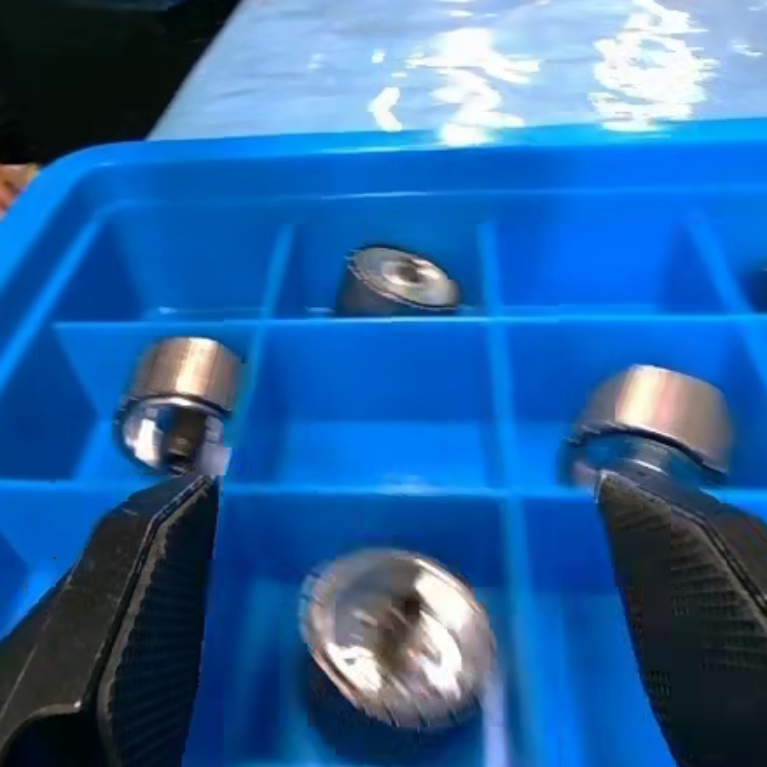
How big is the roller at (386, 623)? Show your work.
Physical size ≈ 3.4 cm
Opposite edges: (327, 564), (469, 706)
Apparent size = √((469 - 327)² + (706 - 564)²) = 201 px
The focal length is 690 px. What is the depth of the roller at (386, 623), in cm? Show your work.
Distance = focal length × physical size / apparent size = 690 × 3.4 / 201 = 11.7 cm
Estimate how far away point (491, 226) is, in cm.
18.6
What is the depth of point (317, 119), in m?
0.348
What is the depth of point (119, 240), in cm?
20.0
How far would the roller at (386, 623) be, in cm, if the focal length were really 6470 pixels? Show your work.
Distance = focal length × physical size / apparent size = 6470 × 3.4 / 201 = 109.4 cm
